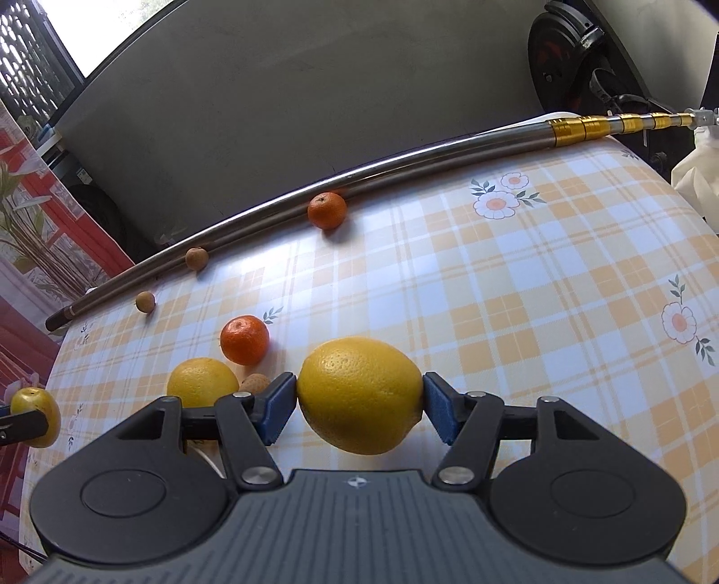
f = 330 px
Between the spot at pixel (x=423, y=295) and the spot at pixel (x=577, y=333), the one that comes first in depth is the spot at pixel (x=577, y=333).
From the viewpoint of this photo, the spot at pixel (x=170, y=210) is 1.429 m away.
Of the spot at pixel (x=415, y=65) and the spot at pixel (x=239, y=132), the more distant from the viewpoint is the spot at pixel (x=239, y=132).
In this photo, of the spot at pixel (x=438, y=229) and the spot at pixel (x=197, y=241), the more distant one is the spot at pixel (x=197, y=241).
The distance from the spot at pixel (x=197, y=241) to the spot at pixel (x=239, y=132) is 1.044 m.
